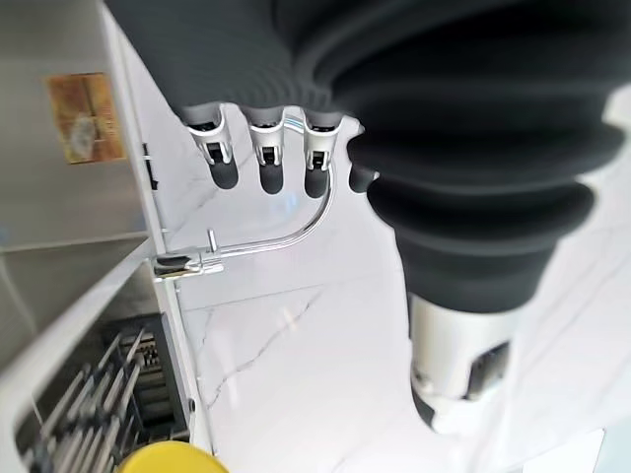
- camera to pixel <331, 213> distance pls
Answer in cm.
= 65.1
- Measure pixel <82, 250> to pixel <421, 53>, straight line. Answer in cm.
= 52.2
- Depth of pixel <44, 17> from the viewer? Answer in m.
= 0.364
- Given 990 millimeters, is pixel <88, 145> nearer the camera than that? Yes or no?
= yes
